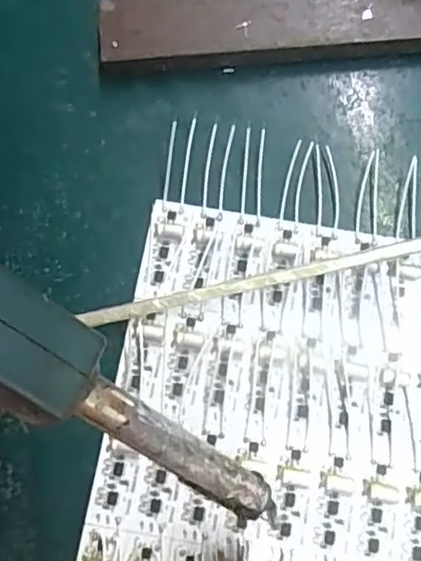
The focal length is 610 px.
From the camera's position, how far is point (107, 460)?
26.6cm

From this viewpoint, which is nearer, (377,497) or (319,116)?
(377,497)

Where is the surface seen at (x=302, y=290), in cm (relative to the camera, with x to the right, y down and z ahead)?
(4.2, 0.4, 27.2)

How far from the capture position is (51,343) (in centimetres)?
17.4

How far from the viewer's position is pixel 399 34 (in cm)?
26.9

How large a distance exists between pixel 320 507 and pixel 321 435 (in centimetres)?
2.8

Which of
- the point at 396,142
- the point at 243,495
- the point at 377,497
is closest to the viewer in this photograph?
the point at 243,495

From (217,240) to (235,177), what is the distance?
0.098 ft

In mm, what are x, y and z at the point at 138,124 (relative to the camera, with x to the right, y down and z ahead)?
(-35, -76, 291)

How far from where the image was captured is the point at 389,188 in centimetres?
27.7

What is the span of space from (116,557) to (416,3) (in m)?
0.28

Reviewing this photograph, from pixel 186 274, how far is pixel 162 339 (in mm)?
30

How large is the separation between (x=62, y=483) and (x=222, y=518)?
0.222ft

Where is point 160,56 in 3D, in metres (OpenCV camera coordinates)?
(-0.024, -0.106, 0.280)

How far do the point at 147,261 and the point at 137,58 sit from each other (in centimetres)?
9.7

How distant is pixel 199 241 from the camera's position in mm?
276

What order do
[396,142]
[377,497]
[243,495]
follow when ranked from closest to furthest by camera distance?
[243,495]
[377,497]
[396,142]

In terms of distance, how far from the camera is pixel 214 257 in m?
0.28

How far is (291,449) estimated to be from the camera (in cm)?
26.3

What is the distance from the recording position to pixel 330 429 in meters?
0.26

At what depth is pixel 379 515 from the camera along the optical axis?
0.26m

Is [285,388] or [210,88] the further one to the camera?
[210,88]
